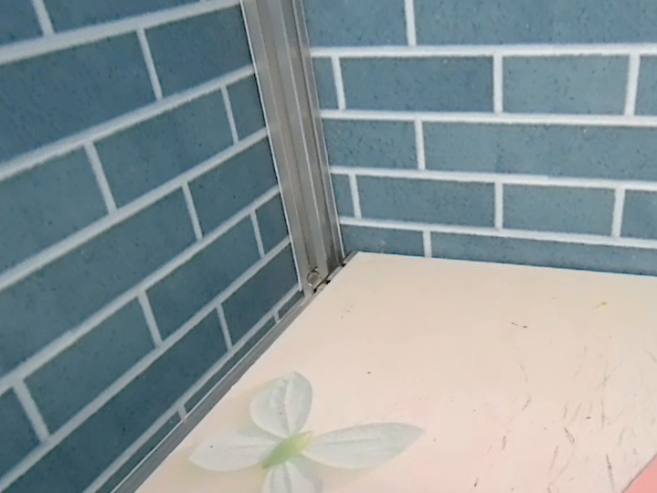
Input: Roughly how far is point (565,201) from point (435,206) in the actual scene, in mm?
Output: 108 millimeters
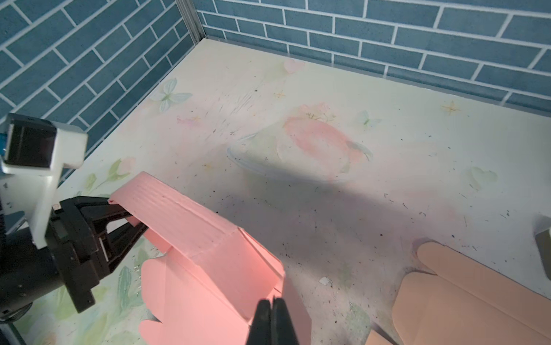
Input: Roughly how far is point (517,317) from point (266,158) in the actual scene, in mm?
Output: 398 millimeters
